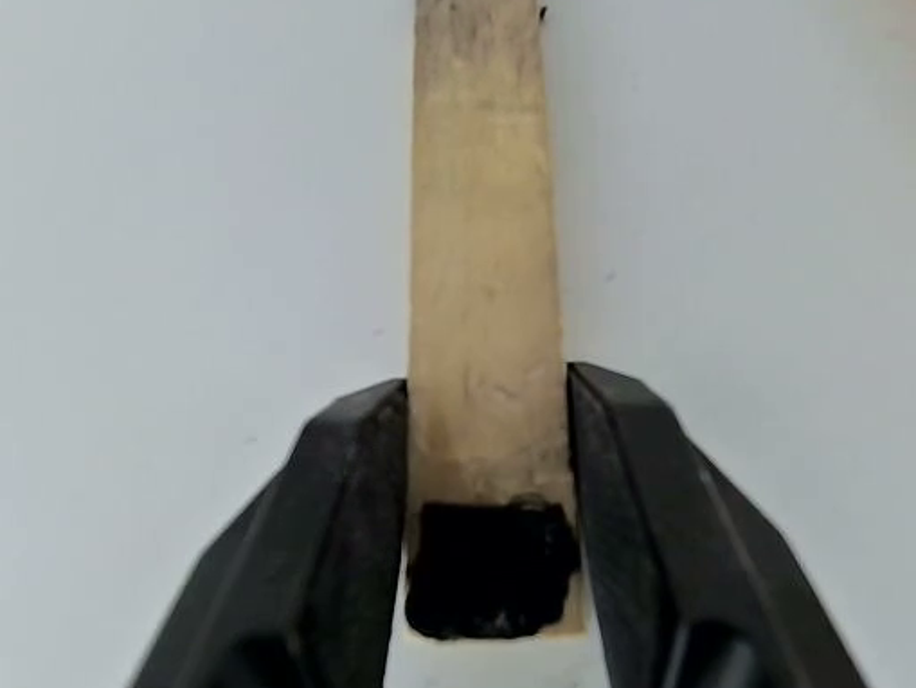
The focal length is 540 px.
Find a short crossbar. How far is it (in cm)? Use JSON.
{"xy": [477, 179], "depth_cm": 10.4}
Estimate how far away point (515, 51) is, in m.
0.111
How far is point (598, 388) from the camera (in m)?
0.081
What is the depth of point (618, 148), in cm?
12.4
